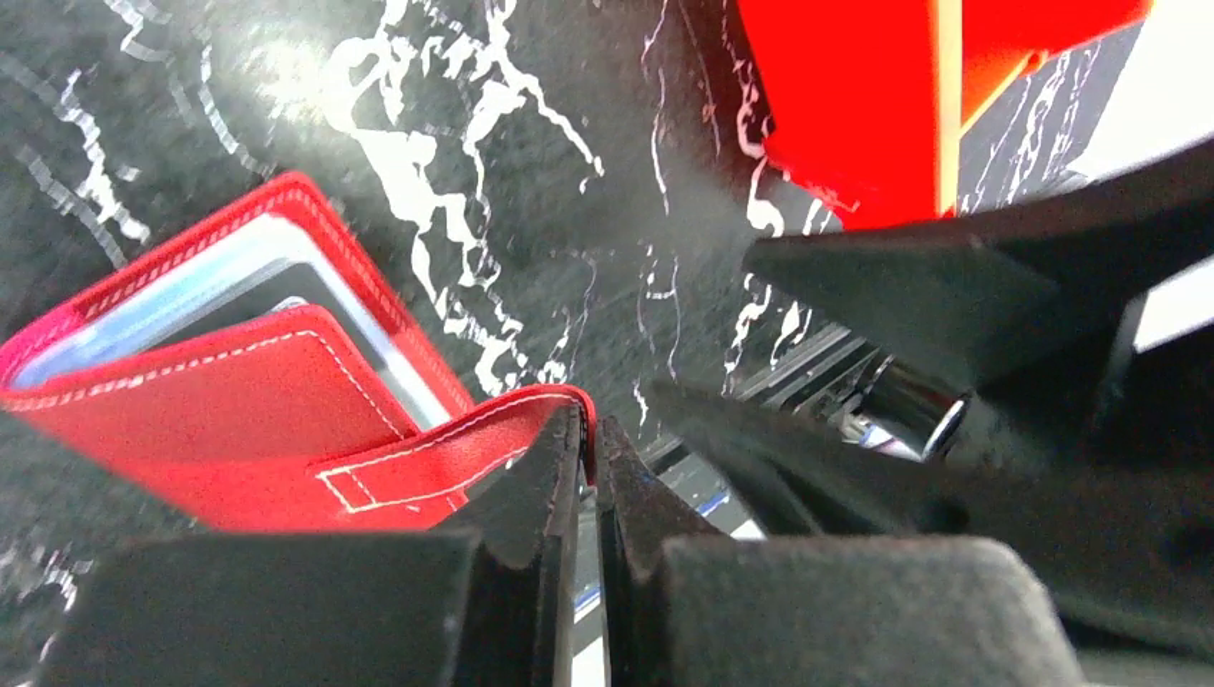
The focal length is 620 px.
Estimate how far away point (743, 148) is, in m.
0.24
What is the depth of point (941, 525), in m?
0.11
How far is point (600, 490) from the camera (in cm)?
9.6
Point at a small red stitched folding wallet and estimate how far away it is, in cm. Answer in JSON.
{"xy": [246, 418], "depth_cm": 13.9}
